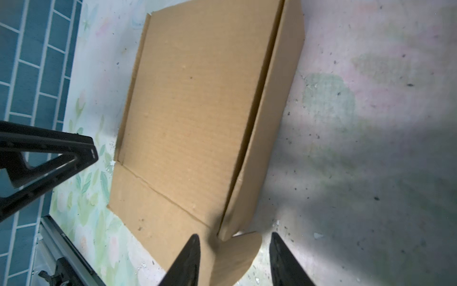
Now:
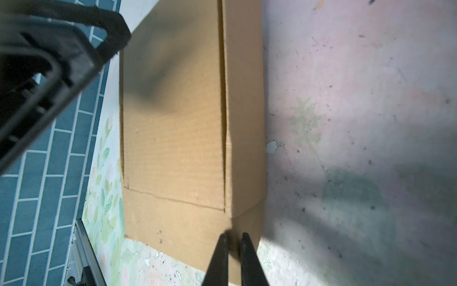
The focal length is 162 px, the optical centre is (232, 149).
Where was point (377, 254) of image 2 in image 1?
[342, 126]
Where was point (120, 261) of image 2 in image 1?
[106, 233]
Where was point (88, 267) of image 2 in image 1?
[62, 258]
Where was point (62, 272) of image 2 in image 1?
[26, 278]
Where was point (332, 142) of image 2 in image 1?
[306, 56]
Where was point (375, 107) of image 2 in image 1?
[335, 22]
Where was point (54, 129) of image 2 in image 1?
[8, 112]
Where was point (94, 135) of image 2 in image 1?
[60, 121]
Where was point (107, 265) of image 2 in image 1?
[89, 245]
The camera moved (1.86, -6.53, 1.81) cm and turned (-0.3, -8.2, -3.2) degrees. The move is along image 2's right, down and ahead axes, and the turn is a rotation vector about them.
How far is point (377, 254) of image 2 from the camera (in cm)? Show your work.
In image 1: (342, 126)
Lens distortion: small, but non-square pixels can throw off triangulation
Depth ≈ 8.7 cm
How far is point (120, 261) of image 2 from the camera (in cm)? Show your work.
In image 1: (106, 233)
Lens distortion: small, but non-square pixels can throw off triangulation
Depth ≈ 29.0 cm
